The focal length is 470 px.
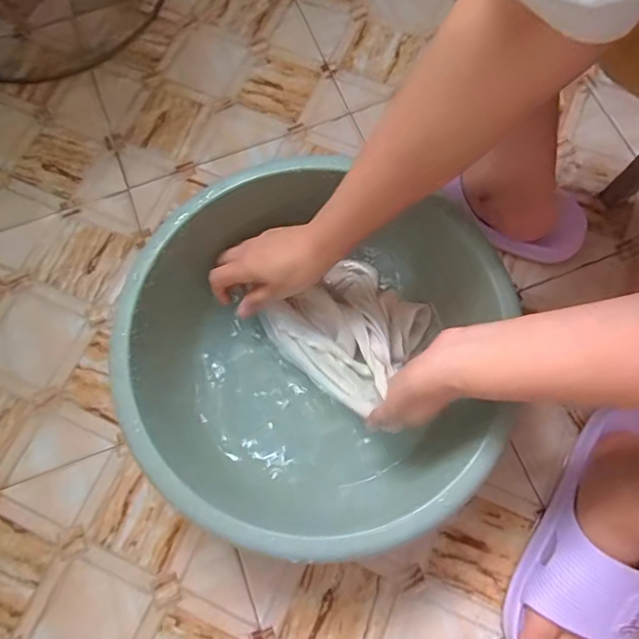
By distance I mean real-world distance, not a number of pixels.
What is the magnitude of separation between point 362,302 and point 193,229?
191mm

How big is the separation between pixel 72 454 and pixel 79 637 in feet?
0.55

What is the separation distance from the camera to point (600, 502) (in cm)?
40.4

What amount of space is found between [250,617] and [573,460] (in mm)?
349

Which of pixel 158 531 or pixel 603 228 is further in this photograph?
pixel 603 228

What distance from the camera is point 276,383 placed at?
0.49m

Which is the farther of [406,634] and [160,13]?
[160,13]

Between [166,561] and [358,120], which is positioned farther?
[358,120]

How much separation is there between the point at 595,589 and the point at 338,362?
29.4 centimetres

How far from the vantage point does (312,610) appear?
44.6 cm

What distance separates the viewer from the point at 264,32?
2.129ft

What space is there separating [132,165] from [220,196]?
0.751ft

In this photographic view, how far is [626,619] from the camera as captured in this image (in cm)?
38.8

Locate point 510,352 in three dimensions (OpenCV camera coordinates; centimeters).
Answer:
(12.7, 2.2, 31.1)

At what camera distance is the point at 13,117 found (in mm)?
613

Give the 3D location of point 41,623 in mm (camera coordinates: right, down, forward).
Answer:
(-263, 287, 443)

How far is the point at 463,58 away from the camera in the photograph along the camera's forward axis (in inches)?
11.28

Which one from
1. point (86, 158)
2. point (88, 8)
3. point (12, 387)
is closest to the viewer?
point (12, 387)

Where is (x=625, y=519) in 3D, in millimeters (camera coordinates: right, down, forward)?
(249, 162, 381)

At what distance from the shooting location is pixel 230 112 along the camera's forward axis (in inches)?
24.28

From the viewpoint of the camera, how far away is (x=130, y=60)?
25.12 inches

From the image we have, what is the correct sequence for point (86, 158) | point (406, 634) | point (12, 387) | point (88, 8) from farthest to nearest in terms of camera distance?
1. point (88, 8)
2. point (86, 158)
3. point (12, 387)
4. point (406, 634)

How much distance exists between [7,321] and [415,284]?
1.515 feet
